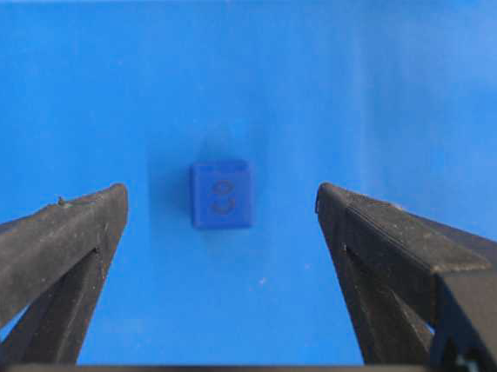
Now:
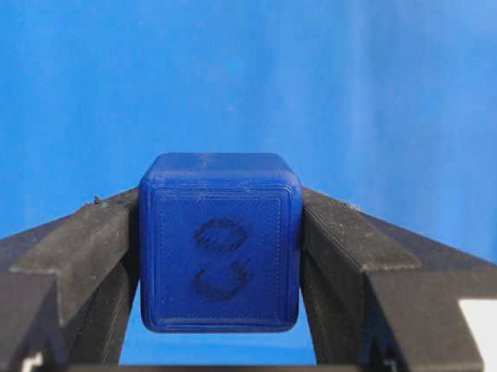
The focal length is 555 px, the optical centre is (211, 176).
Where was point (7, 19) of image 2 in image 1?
[5, 89]
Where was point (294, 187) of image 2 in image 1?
moved
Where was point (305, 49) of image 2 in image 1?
[309, 108]
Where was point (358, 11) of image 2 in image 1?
[360, 69]
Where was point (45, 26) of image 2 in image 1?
[44, 95]
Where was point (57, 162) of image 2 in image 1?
hidden
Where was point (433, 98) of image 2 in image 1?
[441, 154]
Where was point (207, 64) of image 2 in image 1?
[209, 128]
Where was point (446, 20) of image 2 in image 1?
[449, 75]
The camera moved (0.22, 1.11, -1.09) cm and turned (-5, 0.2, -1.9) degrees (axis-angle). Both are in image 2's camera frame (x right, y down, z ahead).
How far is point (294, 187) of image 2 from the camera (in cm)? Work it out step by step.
Same point in image 1: it moved, so can't triangulate
Depth ≈ 13.3 cm
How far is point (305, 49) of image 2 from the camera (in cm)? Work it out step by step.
Same point in image 1: (309, 108)
Lens distortion: small
Corrected for the turn = (309, 108) rotated by (5, -0.2, 1.9) degrees = (311, 62)
Disparity in y = 62 − 49 = 13 px
Pixels from centre = 62 − 176 = -114 px
Depth = (focal length × move down − pixels from centre × move ahead) / disparity = (555 × 1.11 − (-114) × (-1.09)) / 13 = (616.05 − 124.26) / 13 = 491.79 / 13 = 37.8 cm
